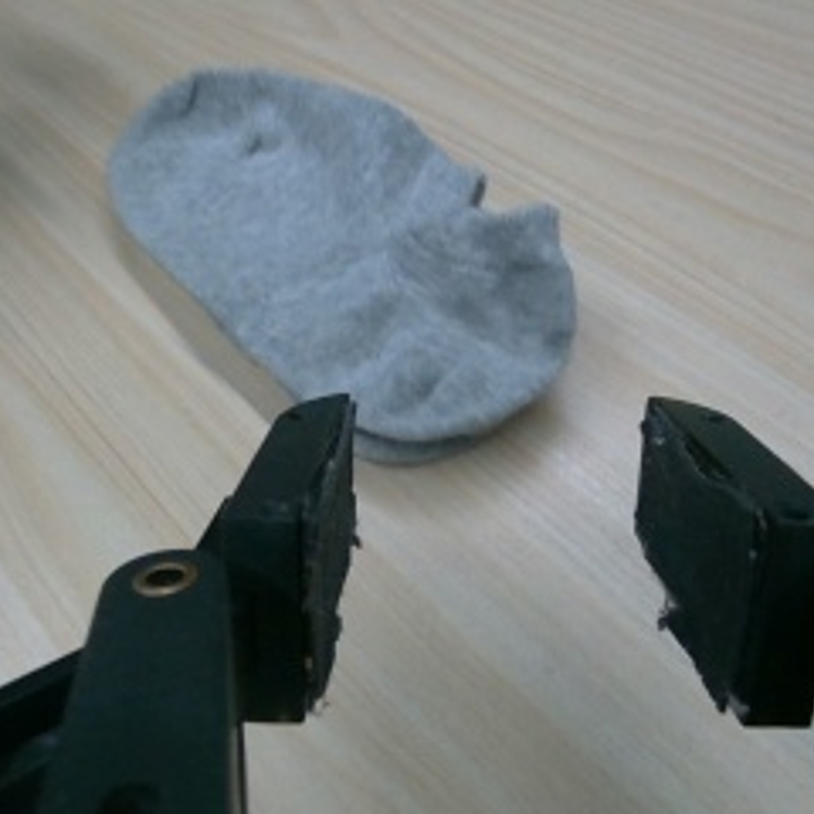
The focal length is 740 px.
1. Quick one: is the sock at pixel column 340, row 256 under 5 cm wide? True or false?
false
